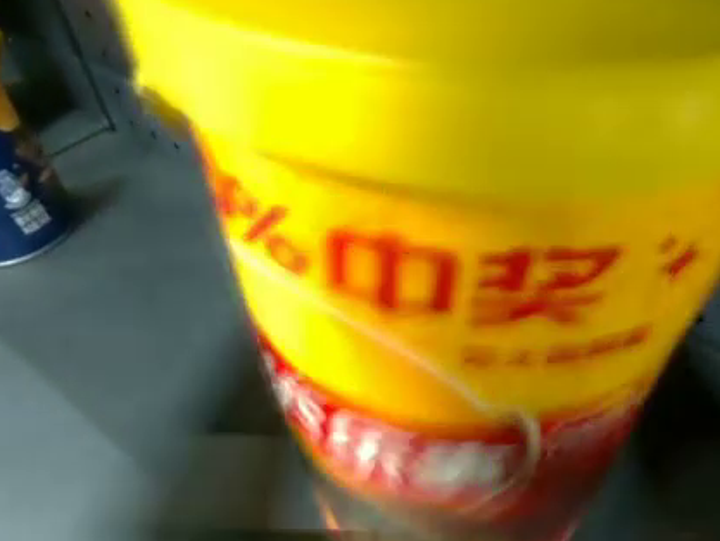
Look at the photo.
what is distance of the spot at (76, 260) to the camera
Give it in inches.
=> 13.5 inches
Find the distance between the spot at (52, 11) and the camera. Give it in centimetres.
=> 38.8 centimetres
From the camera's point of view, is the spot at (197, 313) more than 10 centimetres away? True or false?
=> True
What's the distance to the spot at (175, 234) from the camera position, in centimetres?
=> 35.6 centimetres
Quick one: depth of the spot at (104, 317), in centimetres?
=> 31.0 centimetres
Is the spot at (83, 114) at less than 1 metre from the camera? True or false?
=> True
